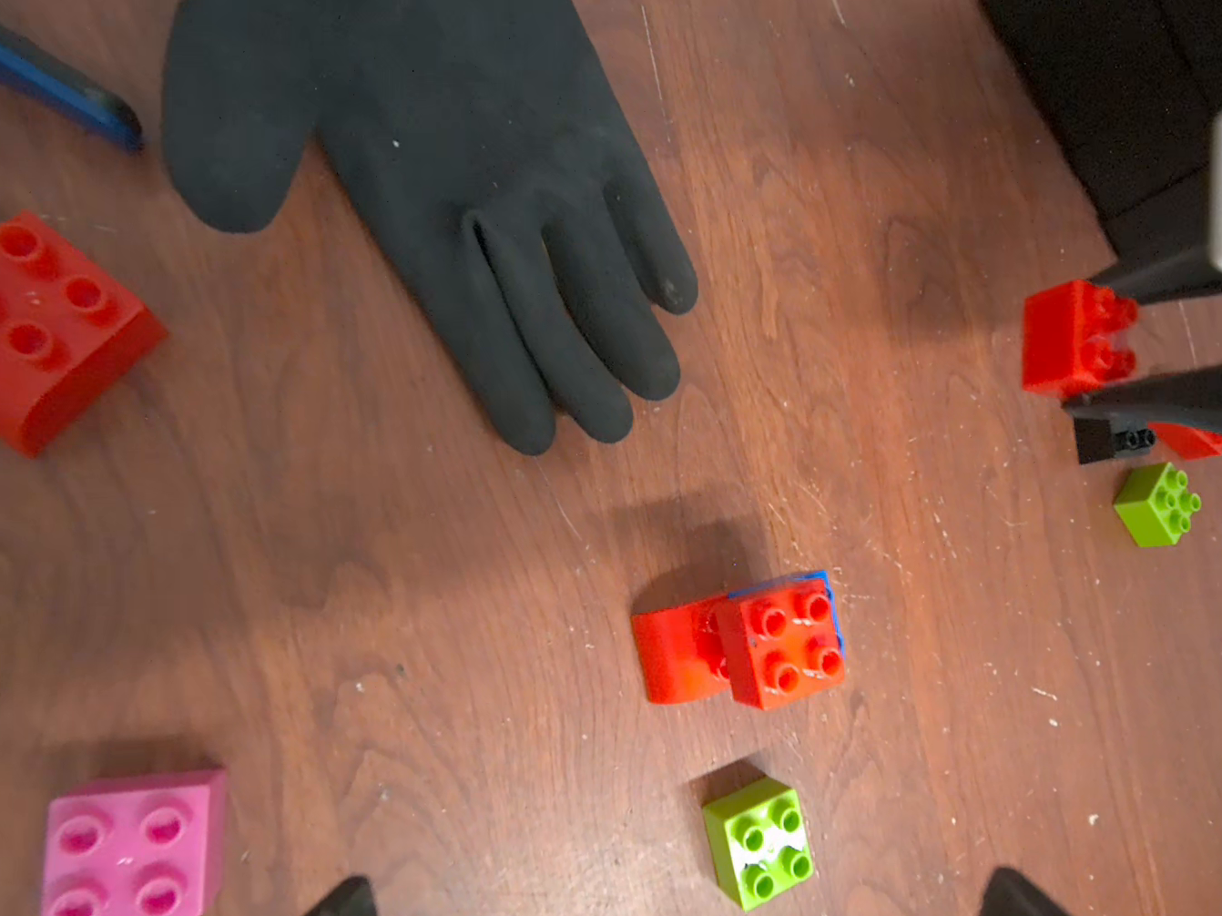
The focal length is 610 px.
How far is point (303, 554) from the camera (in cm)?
18.9
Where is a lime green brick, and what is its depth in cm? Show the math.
Location: (756, 827)
Edges: (713, 864), (805, 822)
Apparent span = √((805 - 713)² + (864 - 822)²) = 101 px
True span ≈ 3.7 cm
Depth = focal length · true span / apparent span = 610 · 3.7 / 101 = 22.3 cm
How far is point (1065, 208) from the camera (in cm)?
35.3
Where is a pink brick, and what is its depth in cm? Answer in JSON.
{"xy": [137, 834], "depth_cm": 15.4}
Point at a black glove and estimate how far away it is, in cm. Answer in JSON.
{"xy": [446, 83], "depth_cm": 19.4}
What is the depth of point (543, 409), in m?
0.202
